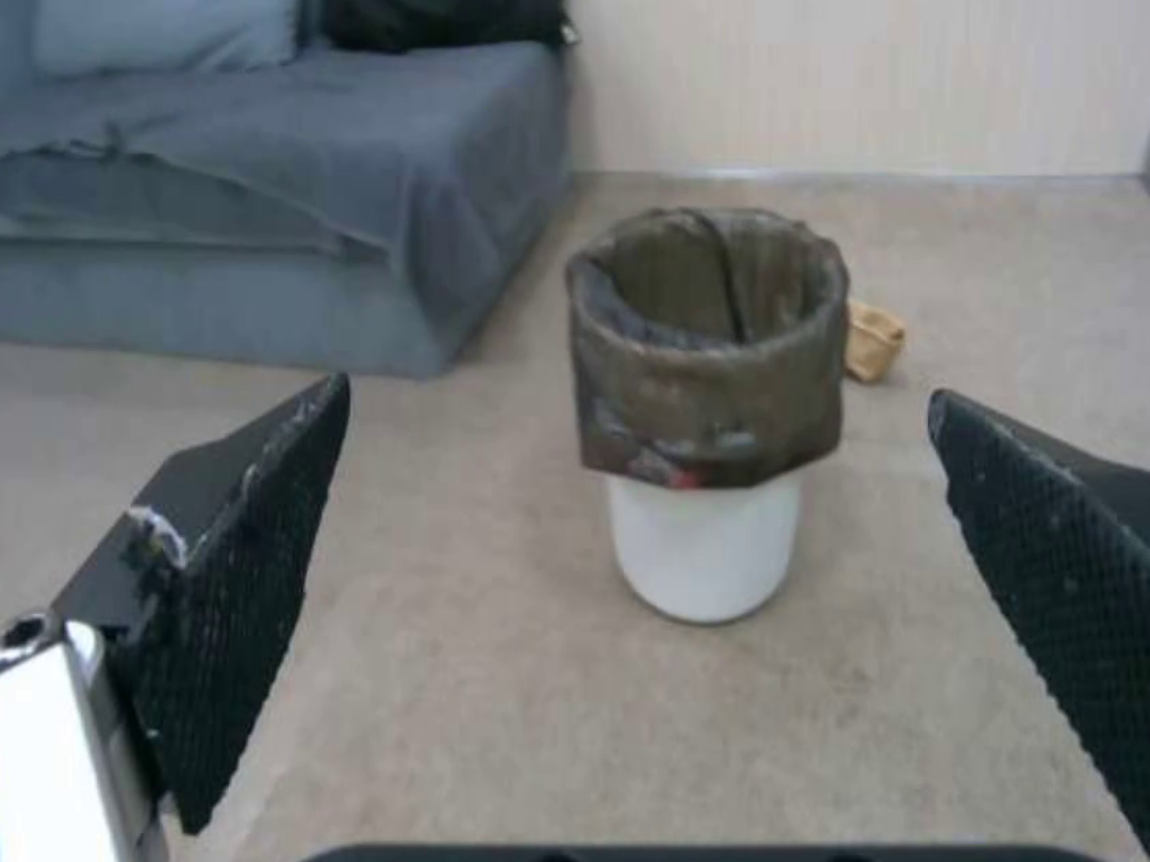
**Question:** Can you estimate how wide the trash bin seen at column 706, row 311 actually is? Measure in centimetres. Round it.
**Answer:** Around 24 cm across.

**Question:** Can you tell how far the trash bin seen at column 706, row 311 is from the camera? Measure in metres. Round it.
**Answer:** The camera is 0.76 m from the trash bin seen at column 706, row 311.

